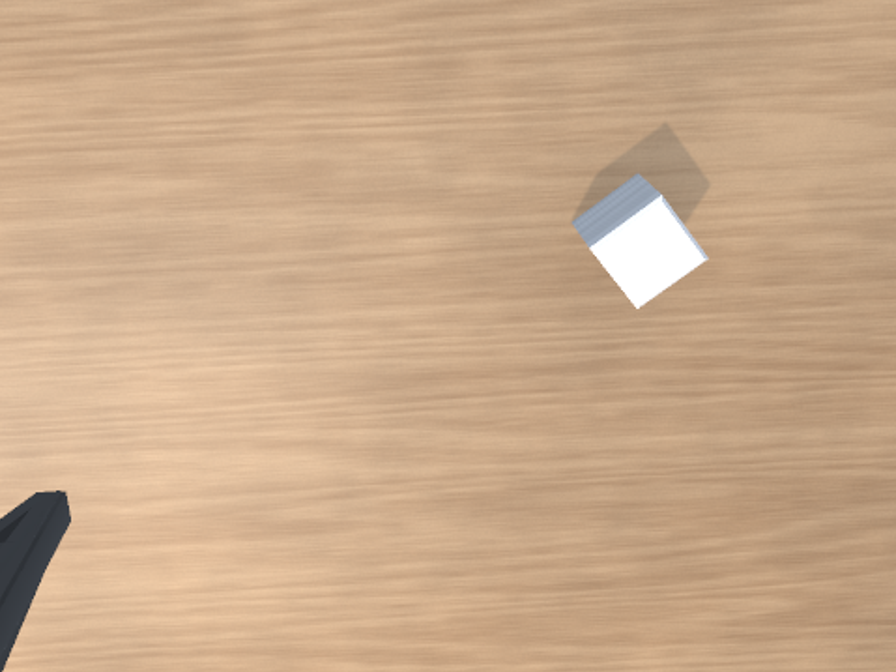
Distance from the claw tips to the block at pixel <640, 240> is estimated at 5.6 inches.
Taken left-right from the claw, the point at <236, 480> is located 2.4 inches left.
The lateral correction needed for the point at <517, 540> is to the right.
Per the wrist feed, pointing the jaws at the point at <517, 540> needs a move down.
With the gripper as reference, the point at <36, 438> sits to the left.
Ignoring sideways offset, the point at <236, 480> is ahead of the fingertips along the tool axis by 5.9 inches.
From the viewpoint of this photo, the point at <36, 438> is 11.2 inches away.
